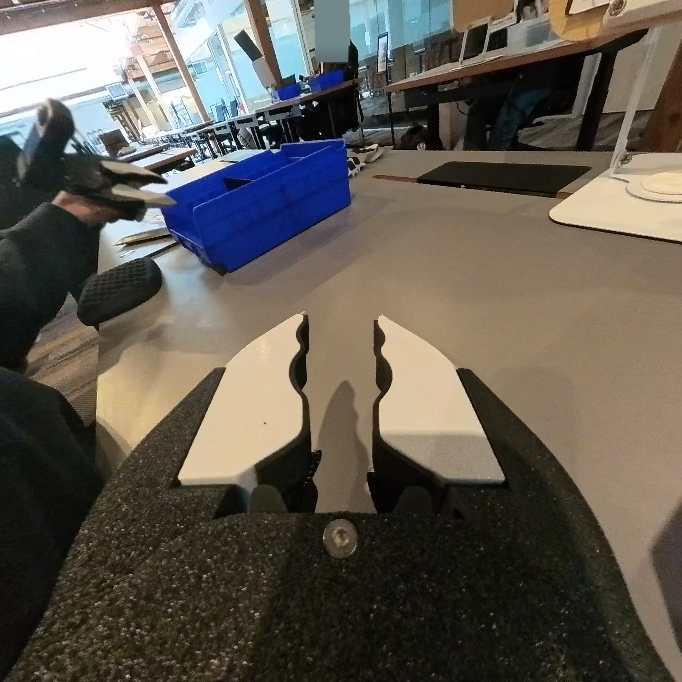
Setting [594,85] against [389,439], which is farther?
[594,85]

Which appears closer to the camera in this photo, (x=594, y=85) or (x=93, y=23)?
(x=594, y=85)

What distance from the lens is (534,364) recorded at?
0.680 feet

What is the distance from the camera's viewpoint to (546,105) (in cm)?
180.0

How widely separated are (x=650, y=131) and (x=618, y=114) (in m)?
1.508

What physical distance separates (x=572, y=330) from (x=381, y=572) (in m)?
0.250

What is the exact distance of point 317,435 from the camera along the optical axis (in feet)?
0.683

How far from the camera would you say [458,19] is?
58.79 inches

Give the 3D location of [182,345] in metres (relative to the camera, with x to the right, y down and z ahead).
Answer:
(-0.185, 0.006, 0.334)

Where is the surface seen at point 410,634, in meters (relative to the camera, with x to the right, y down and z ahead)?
(0.009, 0.040, 0.039)

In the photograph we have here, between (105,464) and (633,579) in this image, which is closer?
(633,579)

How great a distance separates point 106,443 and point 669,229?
55.4 centimetres

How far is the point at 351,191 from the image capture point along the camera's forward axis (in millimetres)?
598

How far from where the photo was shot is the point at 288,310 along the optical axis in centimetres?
33.3

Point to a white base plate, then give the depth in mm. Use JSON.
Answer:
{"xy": [620, 210], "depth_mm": 315}

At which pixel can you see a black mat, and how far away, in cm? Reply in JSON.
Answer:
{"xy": [505, 177], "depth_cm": 46.2}

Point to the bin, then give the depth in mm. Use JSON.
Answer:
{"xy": [265, 206], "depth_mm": 431}

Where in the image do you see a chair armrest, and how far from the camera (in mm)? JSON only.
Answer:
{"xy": [118, 291], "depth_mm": 447}

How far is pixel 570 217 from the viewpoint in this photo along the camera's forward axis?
328 millimetres

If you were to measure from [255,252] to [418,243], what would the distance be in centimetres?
25.1

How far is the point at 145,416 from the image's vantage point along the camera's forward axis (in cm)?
26.4
